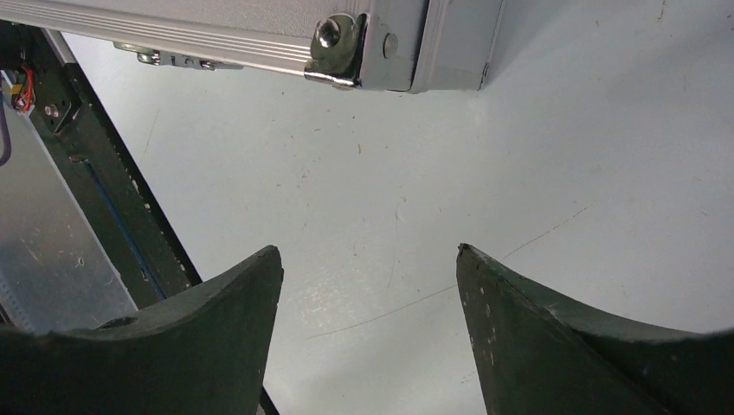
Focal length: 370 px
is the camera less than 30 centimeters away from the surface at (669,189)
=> Yes.
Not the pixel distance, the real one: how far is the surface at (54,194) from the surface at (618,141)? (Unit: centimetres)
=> ~61.3 centimeters
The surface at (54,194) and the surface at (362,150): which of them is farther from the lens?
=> The surface at (54,194) is further.
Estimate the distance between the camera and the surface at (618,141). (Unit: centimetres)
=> It's roughly 20.0 centimeters from the lens.
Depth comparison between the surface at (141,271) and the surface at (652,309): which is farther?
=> Farther: the surface at (141,271)
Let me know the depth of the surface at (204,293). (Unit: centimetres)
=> Looks like 9.4 centimeters.
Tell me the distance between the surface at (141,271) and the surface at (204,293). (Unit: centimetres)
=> My estimate is 41.2 centimeters.
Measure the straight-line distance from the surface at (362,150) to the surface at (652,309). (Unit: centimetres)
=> Just about 20.5 centimeters.
